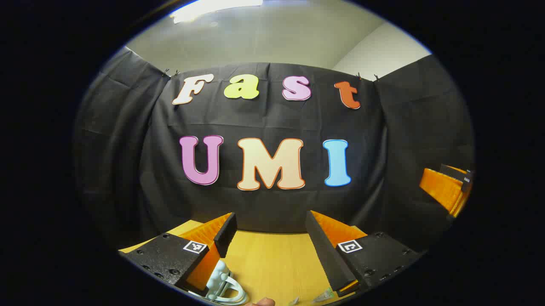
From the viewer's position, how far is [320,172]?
67.4 cm

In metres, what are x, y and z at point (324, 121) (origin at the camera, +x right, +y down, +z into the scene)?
(0.292, -0.216, 0.704)

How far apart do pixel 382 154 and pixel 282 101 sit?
756 millimetres

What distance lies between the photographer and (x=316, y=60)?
5.457 ft

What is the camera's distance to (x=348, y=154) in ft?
2.245

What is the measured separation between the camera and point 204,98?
0.695 meters

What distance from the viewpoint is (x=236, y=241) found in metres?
0.529

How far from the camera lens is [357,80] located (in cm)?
75.5

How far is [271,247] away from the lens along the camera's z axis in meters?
0.499

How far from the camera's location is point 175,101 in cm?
69.2

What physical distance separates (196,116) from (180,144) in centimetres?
20.8

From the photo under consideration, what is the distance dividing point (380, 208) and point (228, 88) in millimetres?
1301

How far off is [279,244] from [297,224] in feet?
0.572

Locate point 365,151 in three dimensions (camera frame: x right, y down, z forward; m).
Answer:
(0.571, -0.032, 0.688)

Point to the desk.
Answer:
[272,263]

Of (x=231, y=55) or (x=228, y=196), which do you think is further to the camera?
(x=231, y=55)

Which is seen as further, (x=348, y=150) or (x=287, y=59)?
(x=287, y=59)

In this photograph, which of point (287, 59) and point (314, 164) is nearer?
point (314, 164)
